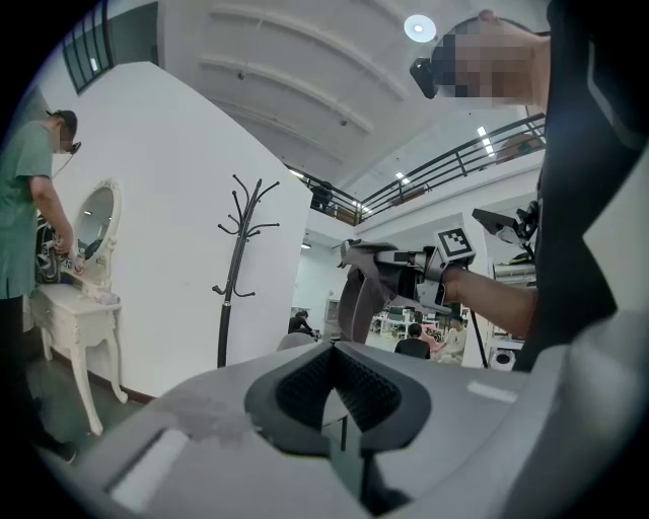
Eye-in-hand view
Between the stand at (x=238, y=265) and the point at (x=335, y=144), the distance is 18.1 ft.
Along the camera's viewing axis, the stand at (x=238, y=265) is 2.6 ft out.
Looking through the camera, the point at (x=219, y=335) is about 2.3 ft away.
